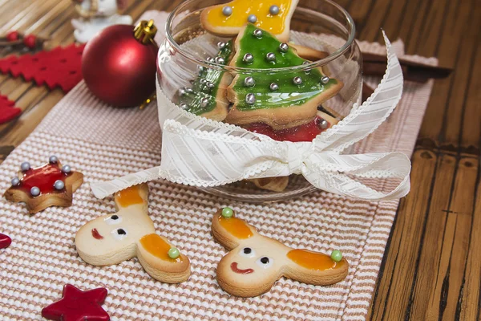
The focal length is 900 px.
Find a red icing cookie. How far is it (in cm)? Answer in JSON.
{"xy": [296, 131], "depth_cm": 53.0}
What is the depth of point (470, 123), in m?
0.660
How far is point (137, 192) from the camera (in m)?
0.554
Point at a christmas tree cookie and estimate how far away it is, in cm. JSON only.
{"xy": [273, 84], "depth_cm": 51.5}
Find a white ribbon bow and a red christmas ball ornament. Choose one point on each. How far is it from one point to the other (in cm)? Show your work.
White ribbon bow: at (274, 157), depth ~ 52.1 cm
Red christmas ball ornament: at (122, 64), depth ~ 63.2 cm
Difference in the image plane ~ 12.3 cm
Depth difference = 63.2 - 52.1 = 11.1 cm
Straight-line distance = sqrt(difference in the image plane**2 + depth difference**2) = sqrt(12.3**2 + 11.1**2) = 16.6 cm
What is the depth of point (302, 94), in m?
0.519
